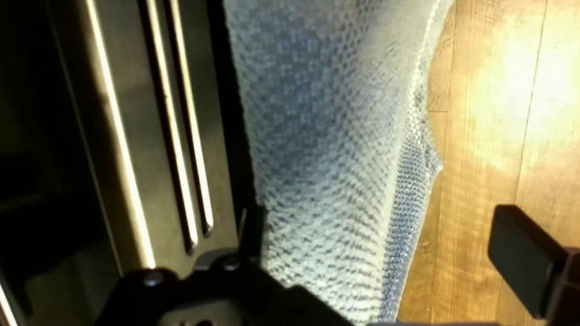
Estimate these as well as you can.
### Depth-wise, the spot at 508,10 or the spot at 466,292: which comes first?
The spot at 508,10 sits closer.

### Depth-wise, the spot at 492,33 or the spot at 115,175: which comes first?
The spot at 115,175 sits closer.

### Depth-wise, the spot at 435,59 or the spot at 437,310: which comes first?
The spot at 435,59 sits closer.

